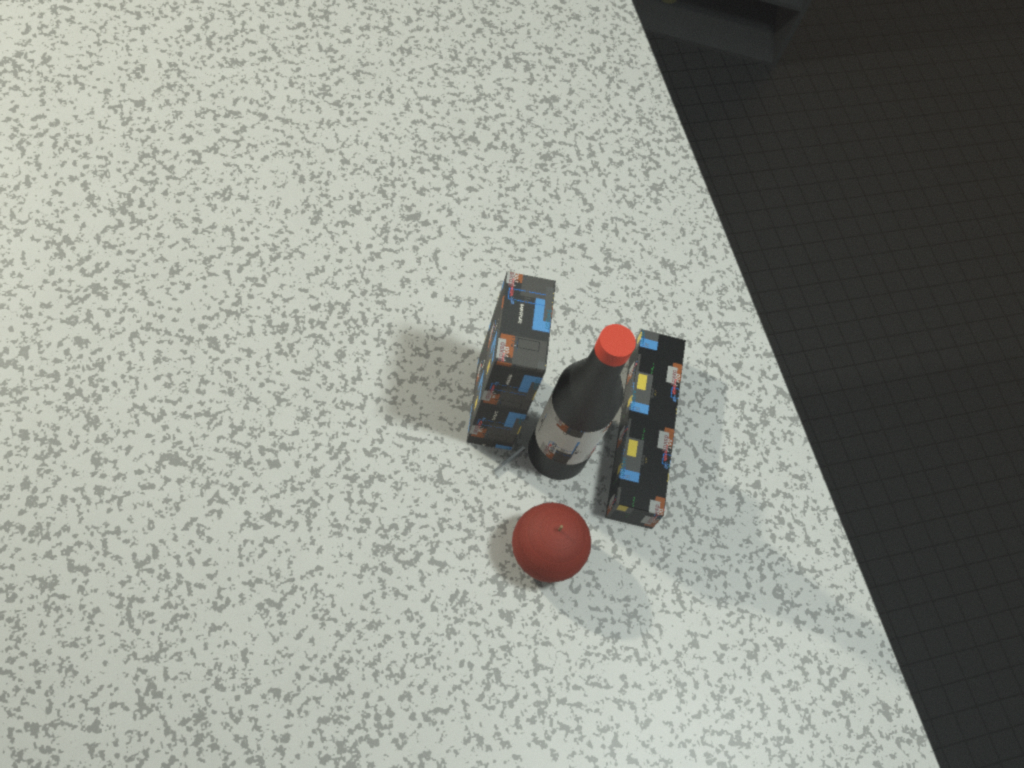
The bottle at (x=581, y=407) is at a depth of 97.3 cm.
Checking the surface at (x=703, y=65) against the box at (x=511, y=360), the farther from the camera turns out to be the surface at (x=703, y=65).
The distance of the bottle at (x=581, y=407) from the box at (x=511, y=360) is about 7.4 cm.
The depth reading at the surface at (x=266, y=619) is 99.5 cm.
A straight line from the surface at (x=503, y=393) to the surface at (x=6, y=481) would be 44.9 cm long.
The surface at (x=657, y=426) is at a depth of 110.3 cm.
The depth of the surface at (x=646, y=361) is 113.3 cm.
